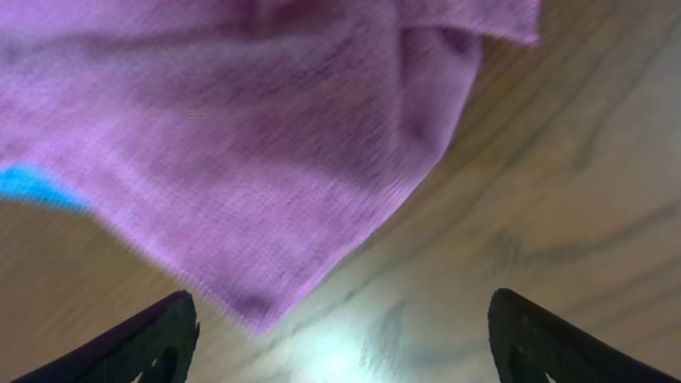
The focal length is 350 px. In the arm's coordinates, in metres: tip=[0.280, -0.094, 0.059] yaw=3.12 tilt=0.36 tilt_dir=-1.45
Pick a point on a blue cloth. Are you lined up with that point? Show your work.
Blue cloth: at (27, 186)
Spot straight below the gripper: (345, 254)
Offset right in the picture ≈ -0.154 m
Offset up in the picture ≈ 0.032 m
Picture right, in the arm's axes = (cos(yaw), sin(yaw)) = (cos(3.12), sin(3.12)) = (-1.000, 0.022)
Picture up, in the arm's axes = (-sin(yaw), cos(yaw)) = (-0.022, -1.000)
Move = offset right * picture right + offset up * picture up = -0.154 * (-1.000, 0.022) + 0.032 * (-0.022, -1.000) = (0.153, -0.035) m
New position = tip + move = (0.280, -0.094) + (0.153, -0.035) = (0.433, -0.129) m
Distance to move = sqrt(0.153^2 + (-0.035)^2) = 0.157 m
Lined up (within 0.02 m)? 0.157 >= 0.02, so no
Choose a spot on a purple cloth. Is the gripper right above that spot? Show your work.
Purple cloth: at (239, 120)
Spot straight below the gripper: (345, 254)
Offset right in the picture ≈ -0.042 m
Offset up in the picture ≈ 0.060 m
Picture right, in the arm's axes = (cos(yaw), sin(yaw)) = (cos(3.12), sin(3.12)) = (-1.000, 0.022)
Picture up, in the arm's axes = (-sin(yaw), cos(yaw)) = (-0.022, -1.000)
Move = offset right * picture right + offset up * picture up = -0.042 * (-1.000, 0.022) + 0.060 * (-0.022, -1.000) = (0.041, -0.061) m
New position = tip + move = (0.280, -0.094) + (0.041, -0.061) = (0.321, -0.155) m
Distance to move = sqrt(0.041^2 + (-0.061)^2) = 0.073 m
Lined up (within 0.02 m)? 0.073 >= 0.02, so no
